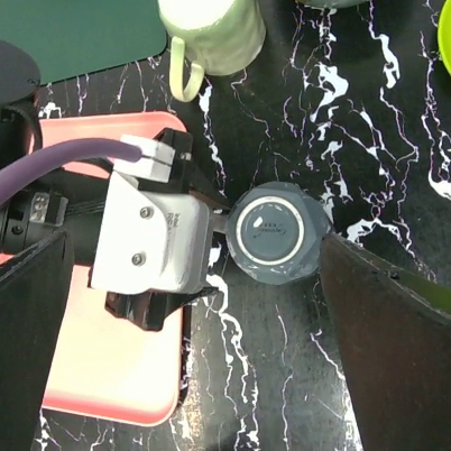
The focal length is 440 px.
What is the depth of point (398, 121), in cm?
39.1
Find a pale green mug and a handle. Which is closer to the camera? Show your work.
Pale green mug: at (209, 8), depth ≈ 36.5 cm
Handle: at (193, 85), depth ≈ 44.0 cm
Comparison: 36.5 < 44.0
Closer: pale green mug
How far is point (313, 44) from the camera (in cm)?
42.5
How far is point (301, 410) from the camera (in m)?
0.384
